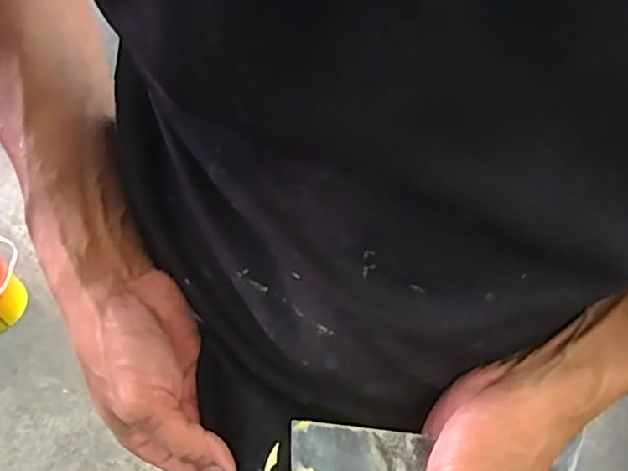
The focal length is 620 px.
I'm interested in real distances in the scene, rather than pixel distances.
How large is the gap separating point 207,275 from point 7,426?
3.666ft

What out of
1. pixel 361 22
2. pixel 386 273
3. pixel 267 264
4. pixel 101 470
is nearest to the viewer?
pixel 361 22

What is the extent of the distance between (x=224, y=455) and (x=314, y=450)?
50mm

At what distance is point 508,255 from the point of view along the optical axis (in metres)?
0.279

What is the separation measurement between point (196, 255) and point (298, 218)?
0.099 metres

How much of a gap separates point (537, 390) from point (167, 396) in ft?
0.613

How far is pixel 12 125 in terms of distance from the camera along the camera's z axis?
1.185ft

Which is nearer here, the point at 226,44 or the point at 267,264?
the point at 226,44

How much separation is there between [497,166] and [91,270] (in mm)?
212

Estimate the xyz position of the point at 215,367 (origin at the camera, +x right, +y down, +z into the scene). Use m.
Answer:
(-0.060, 0.081, 0.364)

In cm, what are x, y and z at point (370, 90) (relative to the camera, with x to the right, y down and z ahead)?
(1.8, -4.5, 22.1)

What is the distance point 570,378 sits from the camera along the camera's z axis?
304 mm

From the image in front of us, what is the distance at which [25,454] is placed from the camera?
1.210m

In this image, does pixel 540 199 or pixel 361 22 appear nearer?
pixel 361 22

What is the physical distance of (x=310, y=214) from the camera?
294 millimetres

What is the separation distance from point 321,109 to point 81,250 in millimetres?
177

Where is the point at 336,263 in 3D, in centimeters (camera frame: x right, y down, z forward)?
(1.0, 1.5, 29.4)

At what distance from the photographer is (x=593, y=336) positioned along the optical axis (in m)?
0.314

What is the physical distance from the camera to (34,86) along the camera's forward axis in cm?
36.4

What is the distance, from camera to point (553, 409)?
29.6 centimetres

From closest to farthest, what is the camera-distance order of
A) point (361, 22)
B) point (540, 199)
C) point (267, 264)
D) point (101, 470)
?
point (361, 22), point (540, 199), point (267, 264), point (101, 470)

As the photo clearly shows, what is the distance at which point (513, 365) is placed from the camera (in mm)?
323
